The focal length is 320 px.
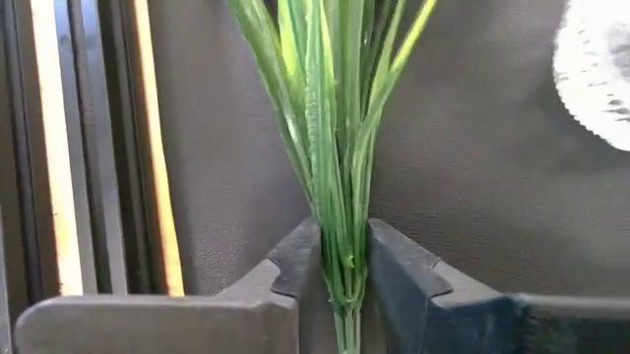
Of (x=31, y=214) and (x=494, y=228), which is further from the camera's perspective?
(x=31, y=214)

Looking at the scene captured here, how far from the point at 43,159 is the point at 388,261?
130 mm

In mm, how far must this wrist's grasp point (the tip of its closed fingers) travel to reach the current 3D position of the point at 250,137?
49

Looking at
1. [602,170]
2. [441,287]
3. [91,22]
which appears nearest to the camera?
[441,287]

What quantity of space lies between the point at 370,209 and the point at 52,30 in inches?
5.35

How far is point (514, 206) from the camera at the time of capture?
9.8cm

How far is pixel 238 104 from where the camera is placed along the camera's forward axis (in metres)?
0.116

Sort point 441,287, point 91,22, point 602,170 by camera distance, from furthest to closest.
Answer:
point 91,22
point 602,170
point 441,287

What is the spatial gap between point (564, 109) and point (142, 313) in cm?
11.7

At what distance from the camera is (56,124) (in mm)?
118

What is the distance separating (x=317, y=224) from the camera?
0.320 ft

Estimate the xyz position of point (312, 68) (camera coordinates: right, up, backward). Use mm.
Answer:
(-1, 33, -95)

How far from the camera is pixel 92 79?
4.57 inches

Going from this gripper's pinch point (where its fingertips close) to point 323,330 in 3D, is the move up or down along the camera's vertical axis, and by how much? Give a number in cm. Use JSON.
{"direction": "down", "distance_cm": 3.1}

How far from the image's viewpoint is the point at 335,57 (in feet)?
0.308

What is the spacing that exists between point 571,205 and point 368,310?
0.229ft

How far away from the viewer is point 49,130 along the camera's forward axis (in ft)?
0.389

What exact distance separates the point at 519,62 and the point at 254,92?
0.087m

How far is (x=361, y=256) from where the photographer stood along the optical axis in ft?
0.328

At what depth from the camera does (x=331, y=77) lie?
3.70 inches

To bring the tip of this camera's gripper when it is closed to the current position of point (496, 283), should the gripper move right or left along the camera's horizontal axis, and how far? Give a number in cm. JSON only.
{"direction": "right", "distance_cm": 4.6}

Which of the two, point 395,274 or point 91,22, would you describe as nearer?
point 395,274

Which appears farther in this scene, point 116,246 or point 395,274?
point 116,246

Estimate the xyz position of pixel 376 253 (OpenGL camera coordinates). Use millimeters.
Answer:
(16, -20, -86)

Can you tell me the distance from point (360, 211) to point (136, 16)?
0.373 ft

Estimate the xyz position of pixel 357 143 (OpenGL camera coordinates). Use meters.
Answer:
(0.012, 0.011, -0.098)

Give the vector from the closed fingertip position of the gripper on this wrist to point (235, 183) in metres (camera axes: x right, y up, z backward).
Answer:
(-0.040, 0.018, -0.007)
